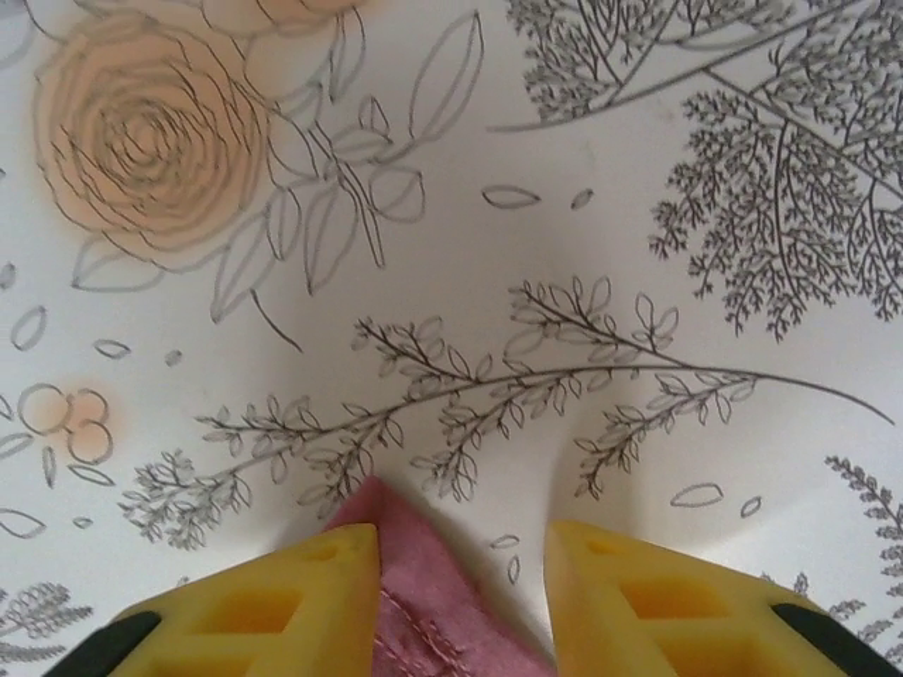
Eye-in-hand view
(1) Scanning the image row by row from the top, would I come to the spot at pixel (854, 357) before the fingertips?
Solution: Yes.
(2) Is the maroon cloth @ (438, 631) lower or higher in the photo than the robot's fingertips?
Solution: The maroon cloth @ (438, 631) is lower in the photo.
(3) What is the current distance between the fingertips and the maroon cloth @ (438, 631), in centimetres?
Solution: It measures 1.9 cm.
